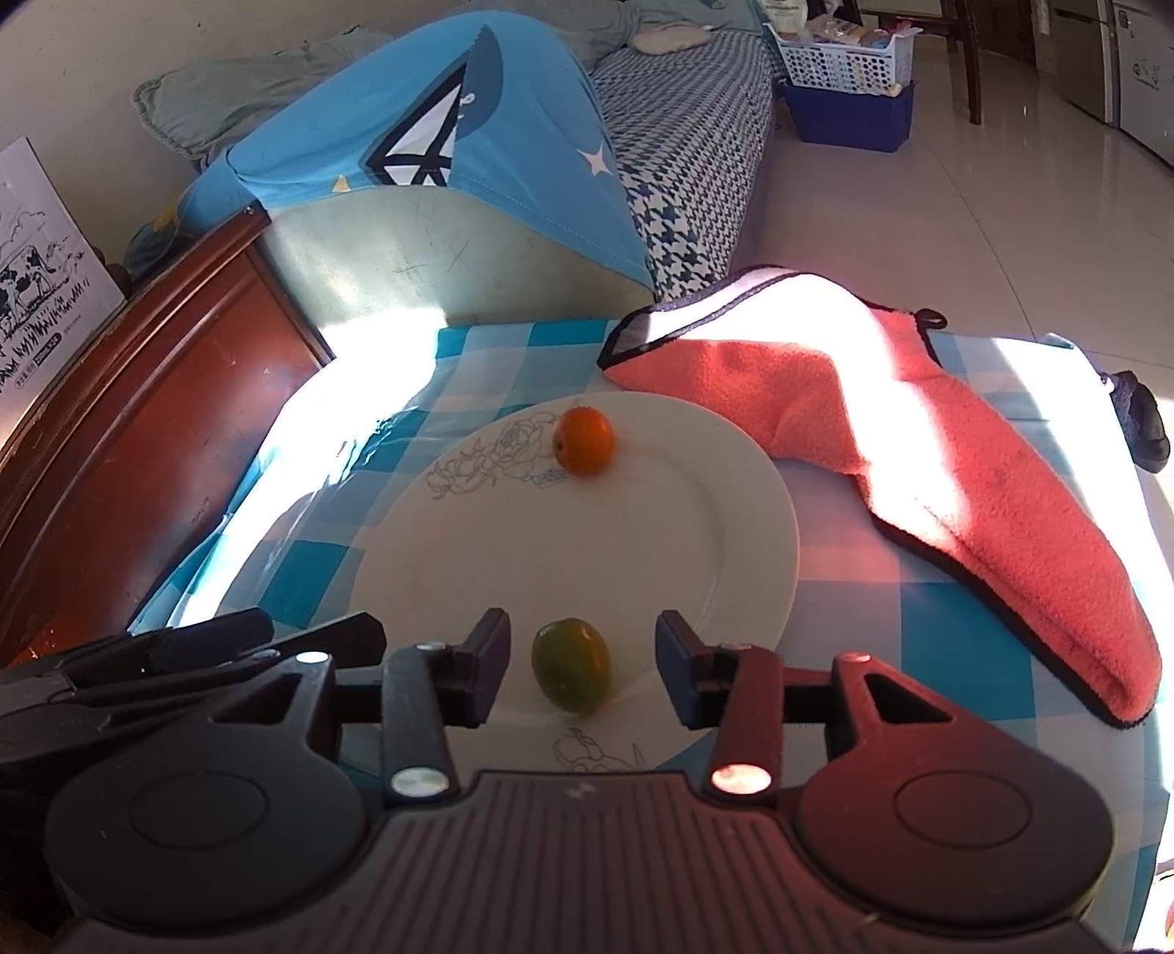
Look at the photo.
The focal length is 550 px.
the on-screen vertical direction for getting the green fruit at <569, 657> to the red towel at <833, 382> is up
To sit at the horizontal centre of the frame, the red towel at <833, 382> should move left.
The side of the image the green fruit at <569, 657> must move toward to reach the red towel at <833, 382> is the right.
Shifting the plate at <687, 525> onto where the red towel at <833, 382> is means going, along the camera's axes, 0.07 m to the right, 0.06 m up and 0.01 m back.
